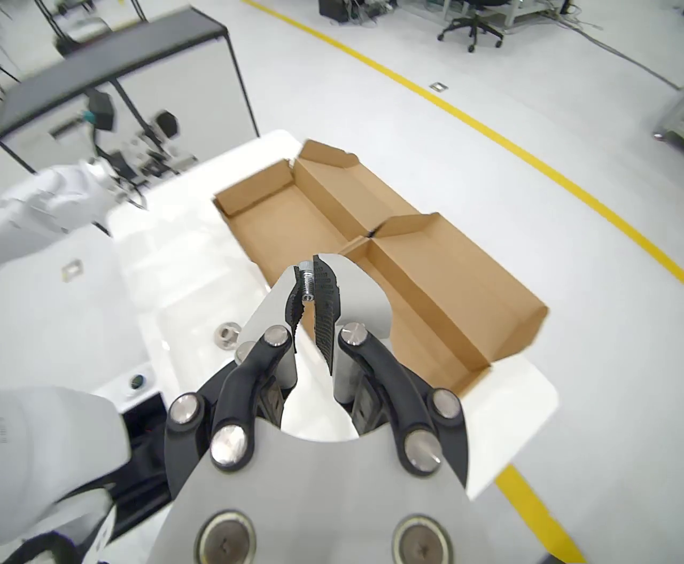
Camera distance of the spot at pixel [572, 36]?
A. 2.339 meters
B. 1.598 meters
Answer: A
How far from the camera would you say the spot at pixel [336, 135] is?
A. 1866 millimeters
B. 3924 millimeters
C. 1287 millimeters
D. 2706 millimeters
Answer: A
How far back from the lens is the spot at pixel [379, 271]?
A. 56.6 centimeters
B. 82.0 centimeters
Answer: A
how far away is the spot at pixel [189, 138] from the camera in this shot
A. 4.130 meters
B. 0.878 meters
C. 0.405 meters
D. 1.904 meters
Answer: B
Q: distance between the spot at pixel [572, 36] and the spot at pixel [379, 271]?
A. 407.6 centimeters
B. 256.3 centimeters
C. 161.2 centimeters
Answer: A
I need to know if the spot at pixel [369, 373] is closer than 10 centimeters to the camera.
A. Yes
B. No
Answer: A
